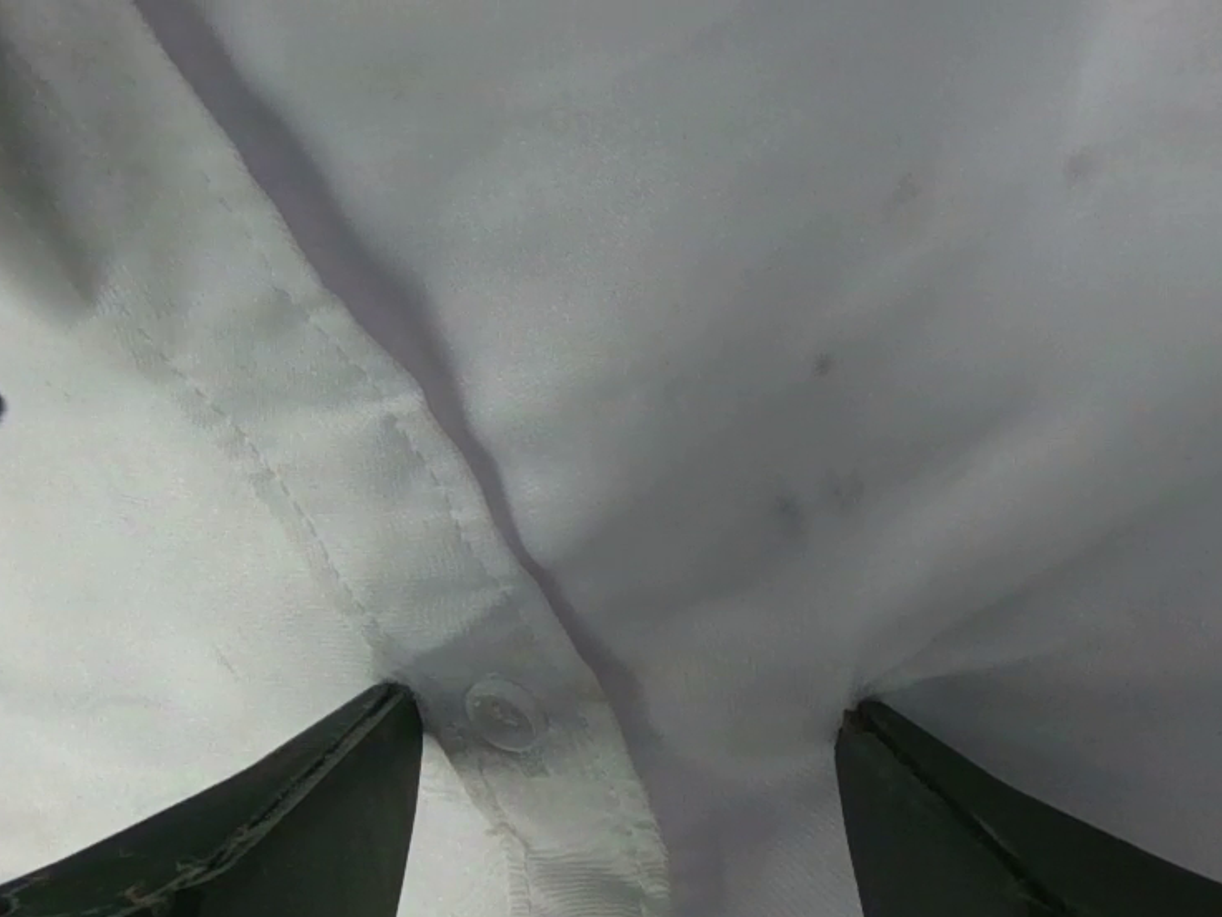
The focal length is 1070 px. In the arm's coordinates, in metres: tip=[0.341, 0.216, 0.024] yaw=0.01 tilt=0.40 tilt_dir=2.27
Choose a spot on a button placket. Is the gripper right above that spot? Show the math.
Button placket: at (552, 823)
Where the gripper would land: (637, 715)
Error right in the picture: about -0.009 m
Error up in the picture: about -0.014 m
Picture right, in the arm's axes = (cos(yaw), sin(yaw)) = (cos(0.01), sin(0.01)) = (1.000, 0.010)
Picture up, in the arm's axes = (-sin(yaw), cos(yaw)) = (-0.010, 1.000)
Move = error right * picture right + error up * picture up = -0.009 * (1.000, 0.010) + (-0.014) * (-0.010, 1.000) = (-0.009, -0.014) m
New position = tip + move = (0.341, 0.216) + (-0.009, -0.014) = (0.332, 0.202) m
Distance to move = sqrt((-0.009)^2 + (-0.014)^2) = 0.017 m
Lined up (within 0.02 m)? 0.017 < 0.02, so yes
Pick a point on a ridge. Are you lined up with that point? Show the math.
Ridge: at (625, 707)
Where the gripper would land: (637, 715)
Error right in the picture: about 0.001 m
Error up in the picture: about 0.008 m
Picture right, in the arm's axes = (cos(yaw), sin(yaw)) = (cos(0.01), sin(0.01)) = (1.000, 0.010)
Picture up, in the arm's axes = (-sin(yaw), cos(yaw)) = (-0.010, 1.000)
Move = error right * picture right + error up * picture up = 0.001 * (1.000, 0.010) + 0.008 * (-0.010, 1.000) = (0.001, 0.008) m
New position = tip + move = (0.341, 0.216) + (0.001, 0.008) = (0.342, 0.224) m
Distance to move = sqrt(0.001^2 + 0.008^2) = 0.008 m
Lined up (within 0.02 m)? 0.008 < 0.02, so yes
